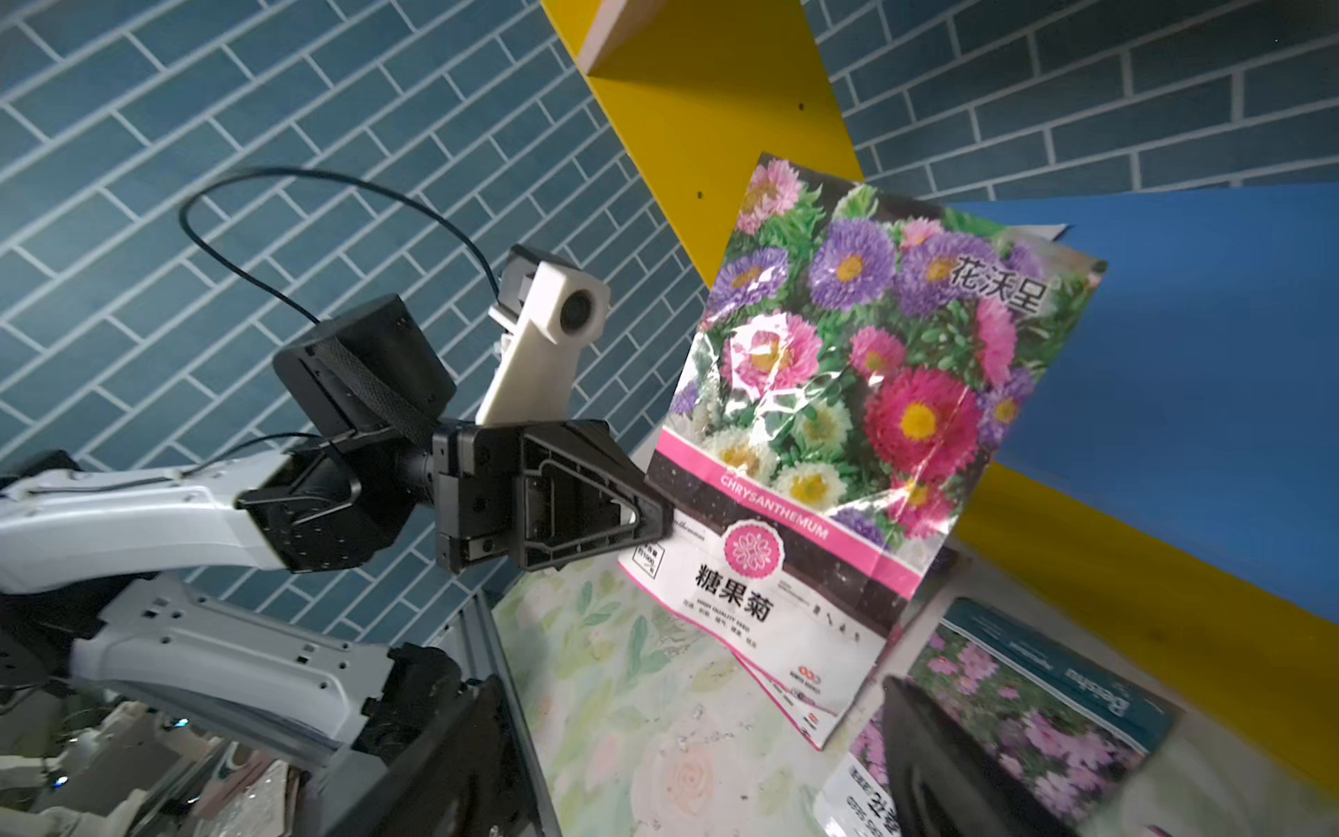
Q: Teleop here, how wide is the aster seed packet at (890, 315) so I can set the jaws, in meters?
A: 0.112m.
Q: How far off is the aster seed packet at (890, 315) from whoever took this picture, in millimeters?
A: 160mm.
